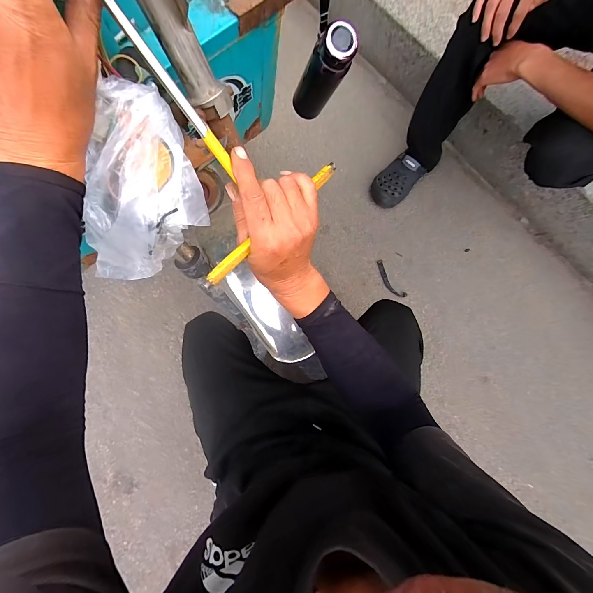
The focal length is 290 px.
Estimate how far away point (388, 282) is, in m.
0.97
